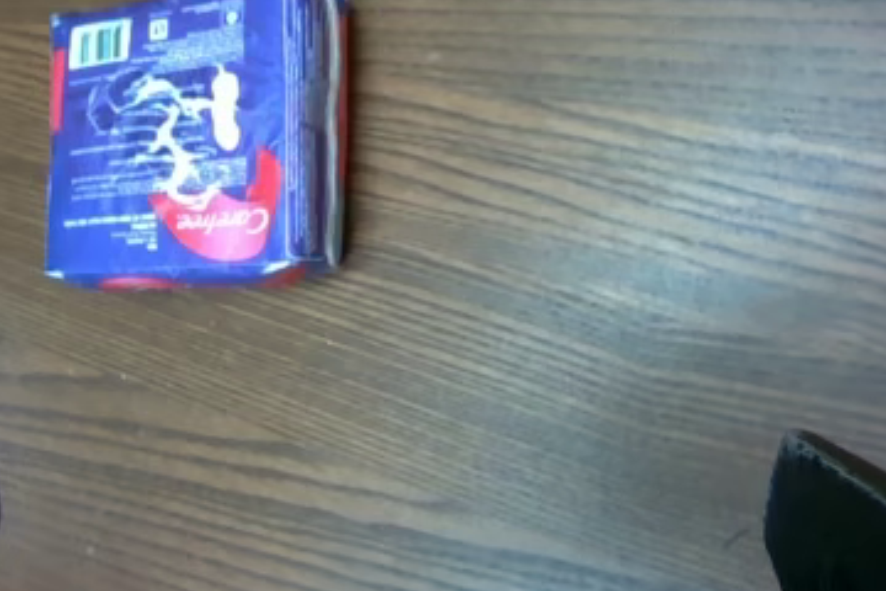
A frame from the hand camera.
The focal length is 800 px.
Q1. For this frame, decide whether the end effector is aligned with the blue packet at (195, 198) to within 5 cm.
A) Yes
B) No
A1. B

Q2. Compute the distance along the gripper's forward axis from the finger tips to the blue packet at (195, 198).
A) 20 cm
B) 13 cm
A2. A

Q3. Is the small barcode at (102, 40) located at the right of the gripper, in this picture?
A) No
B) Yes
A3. A

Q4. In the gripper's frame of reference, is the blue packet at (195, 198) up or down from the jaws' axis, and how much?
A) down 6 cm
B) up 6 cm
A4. A

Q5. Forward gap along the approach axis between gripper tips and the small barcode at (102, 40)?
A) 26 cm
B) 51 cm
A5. A

